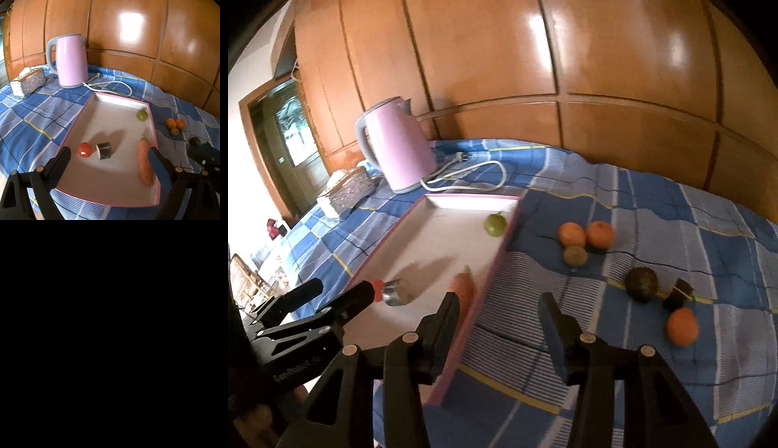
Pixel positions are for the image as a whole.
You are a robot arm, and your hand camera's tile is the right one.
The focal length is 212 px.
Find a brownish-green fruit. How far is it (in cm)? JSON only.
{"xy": [575, 255], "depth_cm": 24.1}
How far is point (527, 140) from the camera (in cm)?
49.3
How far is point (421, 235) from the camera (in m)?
0.339
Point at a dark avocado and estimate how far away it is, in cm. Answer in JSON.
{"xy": [641, 284], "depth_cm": 18.8}
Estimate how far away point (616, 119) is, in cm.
35.4
